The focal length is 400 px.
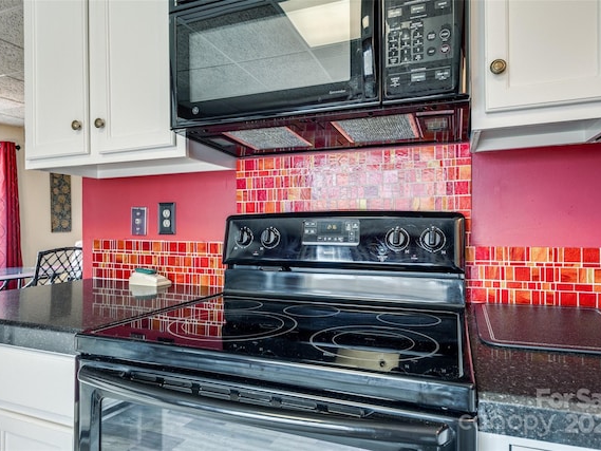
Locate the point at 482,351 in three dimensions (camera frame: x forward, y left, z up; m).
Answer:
(0.77, -0.35, -0.24)

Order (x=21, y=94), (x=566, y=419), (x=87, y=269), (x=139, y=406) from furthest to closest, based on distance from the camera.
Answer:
(x=21, y=94)
(x=87, y=269)
(x=139, y=406)
(x=566, y=419)

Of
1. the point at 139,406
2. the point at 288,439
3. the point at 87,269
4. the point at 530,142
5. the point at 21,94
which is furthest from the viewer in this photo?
the point at 21,94

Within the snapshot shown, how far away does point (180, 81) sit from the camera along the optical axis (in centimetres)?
116

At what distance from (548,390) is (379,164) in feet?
2.83

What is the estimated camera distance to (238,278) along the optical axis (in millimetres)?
1371

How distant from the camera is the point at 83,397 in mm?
878

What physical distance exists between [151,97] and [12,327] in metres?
0.75

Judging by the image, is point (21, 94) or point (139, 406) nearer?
point (139, 406)

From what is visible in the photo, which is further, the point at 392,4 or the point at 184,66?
the point at 184,66

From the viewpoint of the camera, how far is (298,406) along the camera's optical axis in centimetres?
67

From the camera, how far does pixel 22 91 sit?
3.61 m

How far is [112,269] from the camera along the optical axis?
1.77m

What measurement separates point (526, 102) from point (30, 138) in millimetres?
1612

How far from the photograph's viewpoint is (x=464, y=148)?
122 centimetres

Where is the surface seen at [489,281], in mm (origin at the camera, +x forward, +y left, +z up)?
(1200, -570, -169)

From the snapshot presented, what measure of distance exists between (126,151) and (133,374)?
79 cm

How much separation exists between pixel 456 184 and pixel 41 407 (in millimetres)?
1274

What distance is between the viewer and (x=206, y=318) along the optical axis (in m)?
1.05

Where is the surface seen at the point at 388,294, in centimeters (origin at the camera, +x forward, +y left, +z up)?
(118, -26, -20)

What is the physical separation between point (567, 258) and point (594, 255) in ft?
0.21

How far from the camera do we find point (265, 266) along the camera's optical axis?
1.35 metres

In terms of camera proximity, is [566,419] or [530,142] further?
[530,142]
